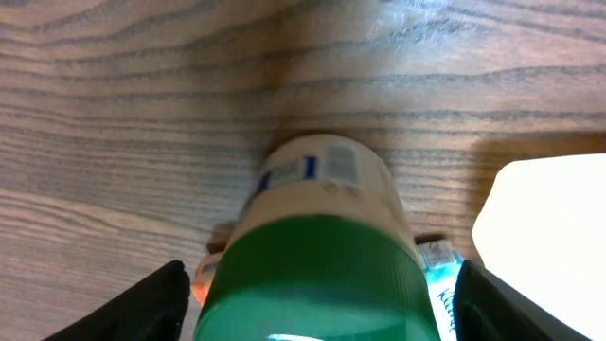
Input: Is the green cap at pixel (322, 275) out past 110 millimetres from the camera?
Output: No.
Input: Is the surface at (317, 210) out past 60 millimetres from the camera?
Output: Yes.
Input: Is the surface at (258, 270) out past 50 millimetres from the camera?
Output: Yes.
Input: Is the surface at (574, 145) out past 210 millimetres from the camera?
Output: No.
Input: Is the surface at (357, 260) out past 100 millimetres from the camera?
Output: No.
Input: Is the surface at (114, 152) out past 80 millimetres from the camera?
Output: Yes.
